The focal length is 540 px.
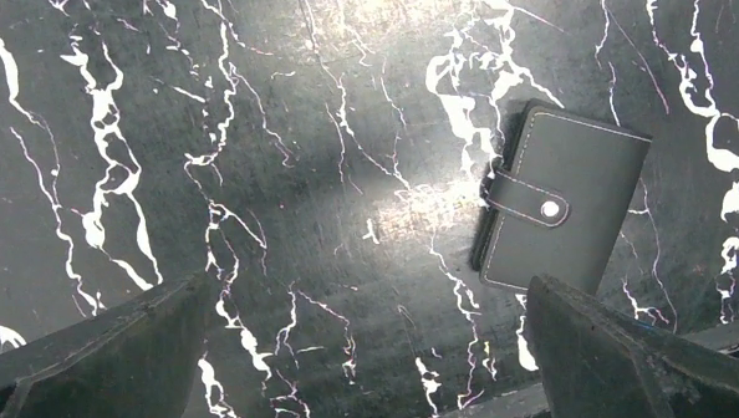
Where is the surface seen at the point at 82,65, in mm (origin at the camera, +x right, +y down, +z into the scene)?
(-155, -78, 292)

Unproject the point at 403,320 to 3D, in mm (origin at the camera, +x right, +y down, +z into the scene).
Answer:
(21, 69, 331)

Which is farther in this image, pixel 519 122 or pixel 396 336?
pixel 396 336

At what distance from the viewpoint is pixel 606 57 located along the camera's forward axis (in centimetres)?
30.4

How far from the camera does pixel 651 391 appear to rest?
8.5 cm

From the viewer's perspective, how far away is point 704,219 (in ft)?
1.070

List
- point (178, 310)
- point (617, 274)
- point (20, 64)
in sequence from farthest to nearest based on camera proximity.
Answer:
1. point (617, 274)
2. point (20, 64)
3. point (178, 310)

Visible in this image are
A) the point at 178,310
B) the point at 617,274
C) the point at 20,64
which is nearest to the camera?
the point at 178,310

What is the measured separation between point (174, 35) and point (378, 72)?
112mm

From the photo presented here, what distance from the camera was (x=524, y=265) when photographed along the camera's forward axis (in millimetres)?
308

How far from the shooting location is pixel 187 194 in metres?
0.309

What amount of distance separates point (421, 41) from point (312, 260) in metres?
0.139

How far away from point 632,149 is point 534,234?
2.80 inches

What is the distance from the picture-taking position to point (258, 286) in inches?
12.68

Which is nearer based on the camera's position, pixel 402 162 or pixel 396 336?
pixel 402 162

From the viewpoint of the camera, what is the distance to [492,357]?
33.9 centimetres

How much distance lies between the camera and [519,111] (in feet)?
1.009

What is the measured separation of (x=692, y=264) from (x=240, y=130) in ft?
0.941

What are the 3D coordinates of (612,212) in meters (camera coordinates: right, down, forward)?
(0.139, 0.002, 0.305)

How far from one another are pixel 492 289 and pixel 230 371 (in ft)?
0.557

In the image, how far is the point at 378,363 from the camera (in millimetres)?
336

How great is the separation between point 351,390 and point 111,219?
0.178 metres

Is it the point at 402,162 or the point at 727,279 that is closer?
the point at 402,162
